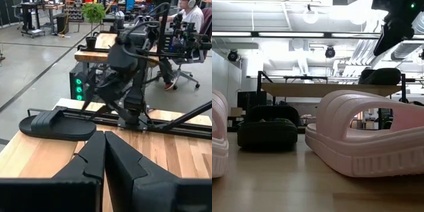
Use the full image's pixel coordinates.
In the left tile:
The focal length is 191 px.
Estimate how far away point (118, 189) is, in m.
0.08
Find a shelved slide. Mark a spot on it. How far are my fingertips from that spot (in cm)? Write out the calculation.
Where the fingertips would meet: pixel (107, 141), depth ≈ 11.0 cm
Shelved slide: pixel (56, 125), depth ≈ 58.6 cm
Forward = object depth − fingertip depth = 58.6 − 11.0 = 47.6 cm
Right of the fingertips ≈ -11.1 cm
Down from the fingertips ≈ 3.4 cm
Total distance = √(forward² + right² + down²) = √(47.6² + (-11.1)² + 3.4²) = 49.0 cm
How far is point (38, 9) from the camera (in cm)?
623.8
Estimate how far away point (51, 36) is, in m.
6.03
